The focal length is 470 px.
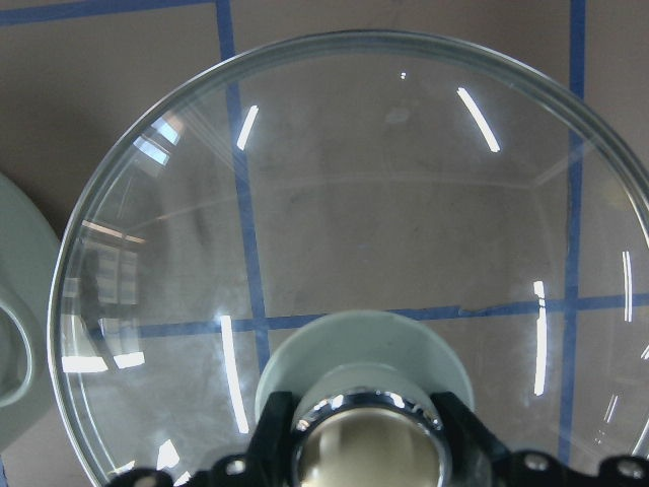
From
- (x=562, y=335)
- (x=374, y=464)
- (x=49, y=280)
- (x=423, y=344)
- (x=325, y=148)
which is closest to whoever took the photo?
(x=374, y=464)

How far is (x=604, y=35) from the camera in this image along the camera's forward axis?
0.309 m

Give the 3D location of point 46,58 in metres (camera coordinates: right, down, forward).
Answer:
(-0.198, -0.127, 0.325)

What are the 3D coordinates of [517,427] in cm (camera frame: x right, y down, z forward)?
(15.0, 15.1, 37.6)

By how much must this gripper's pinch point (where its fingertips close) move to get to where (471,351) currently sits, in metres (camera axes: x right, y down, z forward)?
(0.099, 0.027, 0.207)

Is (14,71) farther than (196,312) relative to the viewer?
Yes

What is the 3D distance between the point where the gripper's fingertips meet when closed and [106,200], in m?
0.129

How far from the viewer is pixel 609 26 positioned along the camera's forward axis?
0.308m

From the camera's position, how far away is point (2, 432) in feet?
0.992

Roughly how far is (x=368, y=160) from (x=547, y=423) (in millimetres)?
254

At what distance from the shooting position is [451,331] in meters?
0.362

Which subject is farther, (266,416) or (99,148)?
(99,148)

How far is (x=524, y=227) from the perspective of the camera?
1.080 feet

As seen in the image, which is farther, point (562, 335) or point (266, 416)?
point (562, 335)

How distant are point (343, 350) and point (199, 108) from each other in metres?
0.111

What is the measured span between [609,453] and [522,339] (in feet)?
0.349

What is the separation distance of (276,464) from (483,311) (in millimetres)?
276

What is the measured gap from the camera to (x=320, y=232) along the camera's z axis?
1.085ft

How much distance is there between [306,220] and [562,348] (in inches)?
8.45

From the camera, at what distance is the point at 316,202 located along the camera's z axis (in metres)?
0.320

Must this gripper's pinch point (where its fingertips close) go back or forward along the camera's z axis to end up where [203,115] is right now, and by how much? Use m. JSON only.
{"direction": "forward", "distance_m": 0.032}

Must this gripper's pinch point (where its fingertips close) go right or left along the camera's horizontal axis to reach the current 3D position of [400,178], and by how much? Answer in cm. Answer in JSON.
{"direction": "right", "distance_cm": 3.5}

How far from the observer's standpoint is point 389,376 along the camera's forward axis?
0.443ft

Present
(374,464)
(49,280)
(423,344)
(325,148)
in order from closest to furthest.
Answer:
(374,464) < (423,344) < (325,148) < (49,280)

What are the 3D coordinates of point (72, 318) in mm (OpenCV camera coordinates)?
(-104, 31, 189)

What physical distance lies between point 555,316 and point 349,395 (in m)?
0.276

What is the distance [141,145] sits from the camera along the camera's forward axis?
187mm
